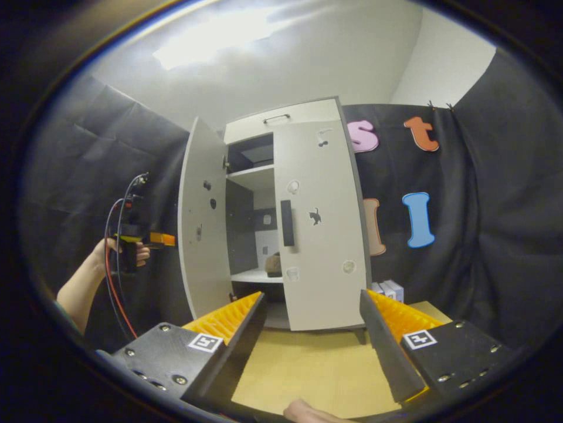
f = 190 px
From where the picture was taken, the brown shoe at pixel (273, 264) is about 25.5 in away.
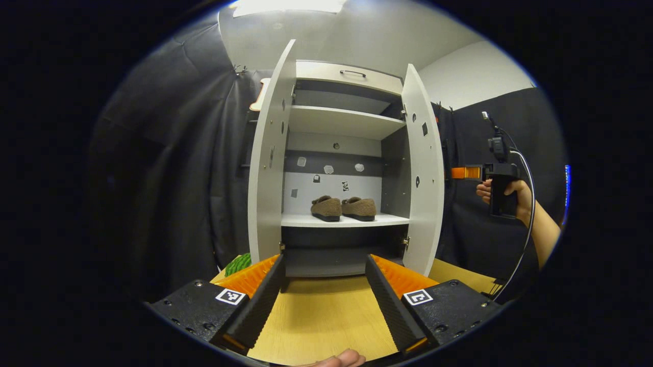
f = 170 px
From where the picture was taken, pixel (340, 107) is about 31.1 in away.
